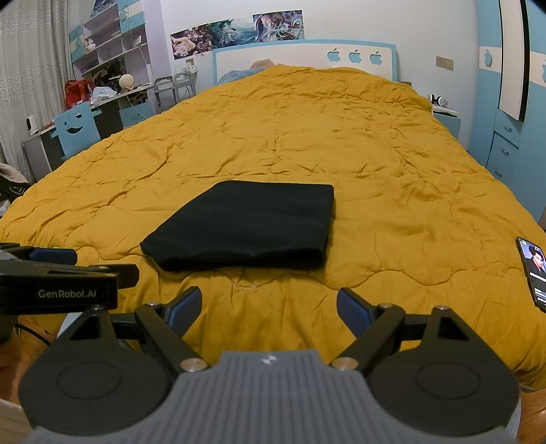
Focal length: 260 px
**What distance is the surface at x=424, y=137 from the camera at?**
0.78 m

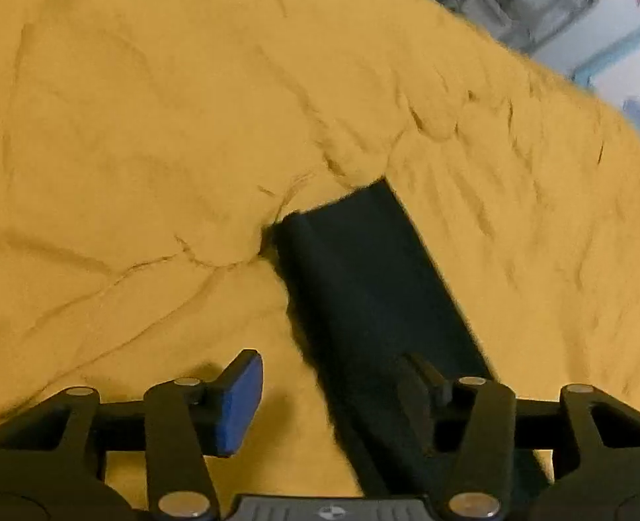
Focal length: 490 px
**What distance is the surface at x=300, y=138 from the camera at?**
0.29 m

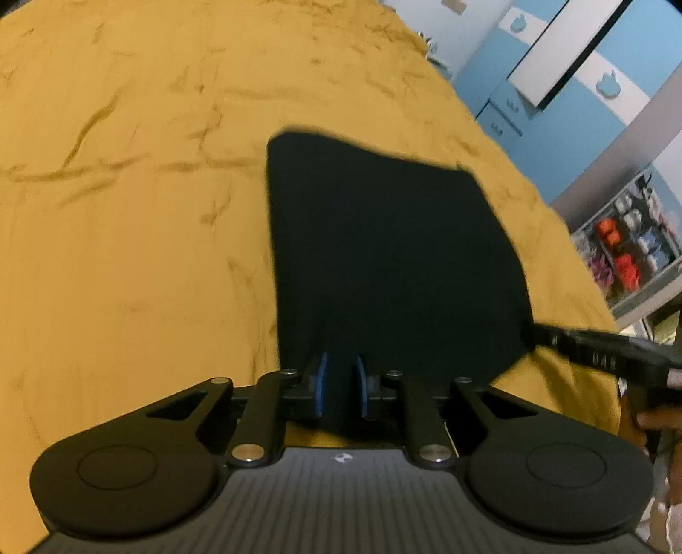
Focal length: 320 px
**What distance is the surface at x=578, y=236 from the camera at?**
1.36 m

